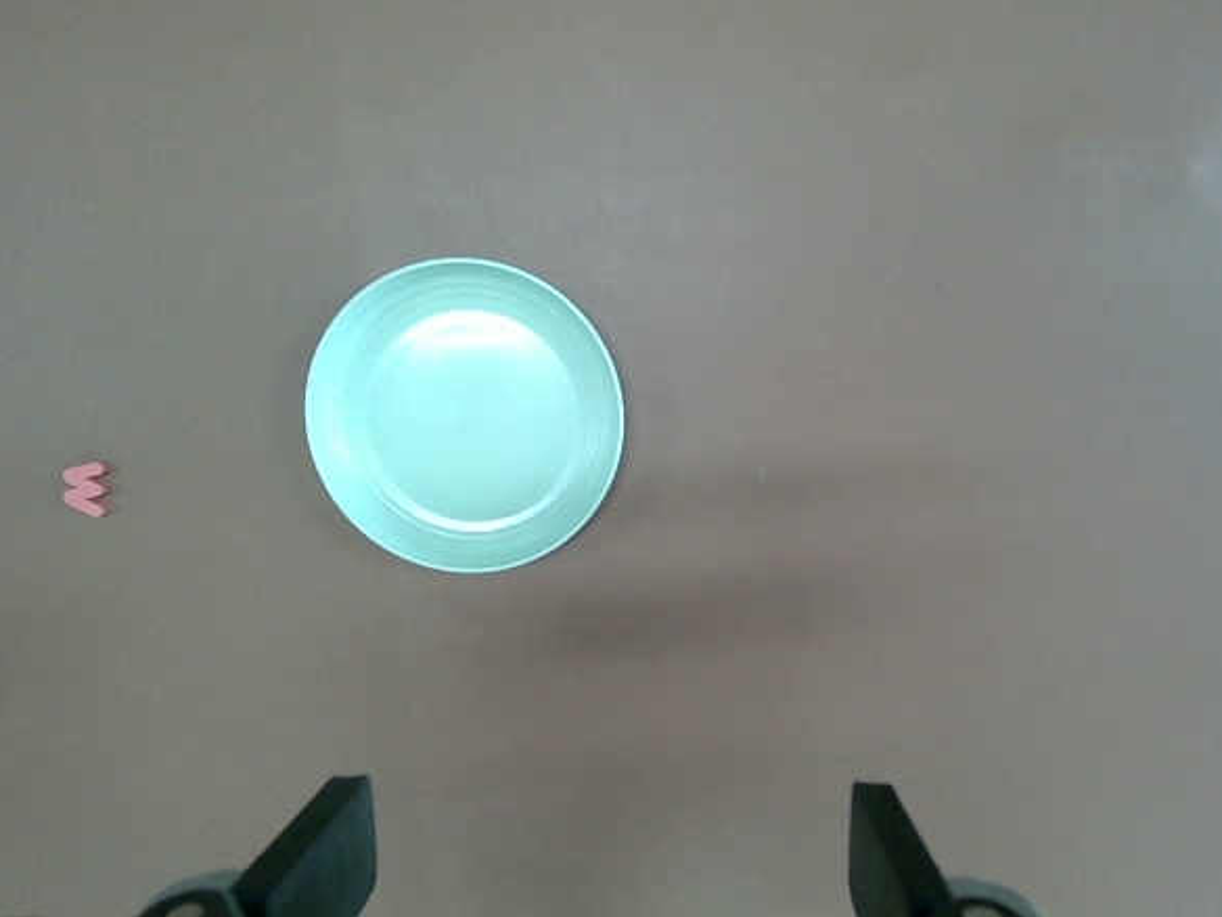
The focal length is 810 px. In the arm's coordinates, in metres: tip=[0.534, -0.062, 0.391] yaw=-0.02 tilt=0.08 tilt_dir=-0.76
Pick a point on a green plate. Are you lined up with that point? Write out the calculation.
Green plate: at (461, 411)
Where the gripper would land: (616, 494)
Gap right in the picture ≈ -0.101 m
Gap up in the picture ≈ 0.058 m
Picture right, in the arm's axes = (cos(yaw), sin(yaw)) = (cos(-0.02), sin(-0.02)) = (1.000, -0.020)
Picture up, in the arm's axes = (-sin(yaw), cos(yaw)) = (0.020, 1.000)
Move = gap right × picture right + gap up × picture up = -0.101 × (1.000, -0.020) + 0.058 × (0.020, 1.000) = (-0.100, 0.060) m
New position = tip + move = (0.534, -0.062) + (-0.100, 0.060) = (0.434, -0.002) m
Distance to move = √((-0.100)² + 0.060²) = 0.117 m
Lined up (within 0.02 m)? 0.117 ≥ 0.02, so no
